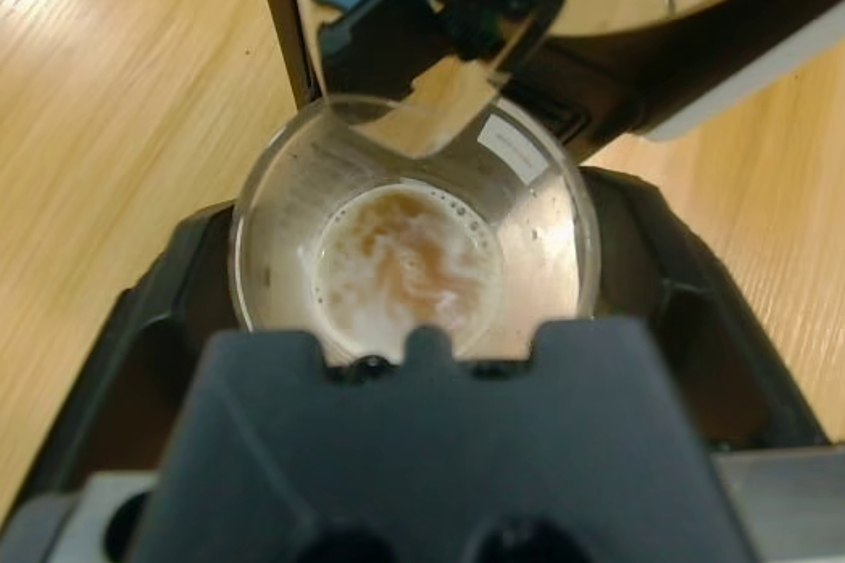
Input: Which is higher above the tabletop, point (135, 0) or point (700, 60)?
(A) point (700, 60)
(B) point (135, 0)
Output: (A)
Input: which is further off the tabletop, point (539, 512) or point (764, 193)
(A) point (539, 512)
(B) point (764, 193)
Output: (A)
